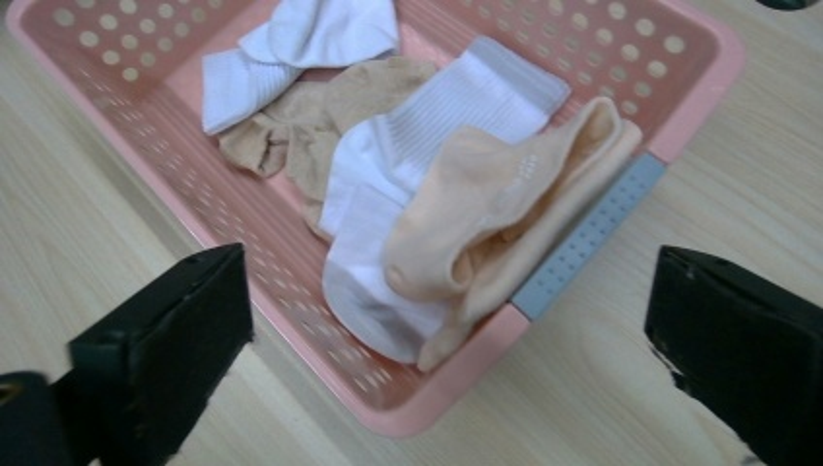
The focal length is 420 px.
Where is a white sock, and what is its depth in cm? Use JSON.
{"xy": [490, 92], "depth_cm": 25.3}
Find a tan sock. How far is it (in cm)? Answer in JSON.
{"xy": [482, 270], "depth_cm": 15.6}
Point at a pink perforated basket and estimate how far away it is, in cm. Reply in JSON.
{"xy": [641, 53], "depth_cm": 20.1}
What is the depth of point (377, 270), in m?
0.229
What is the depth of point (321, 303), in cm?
22.1
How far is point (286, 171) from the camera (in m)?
0.246
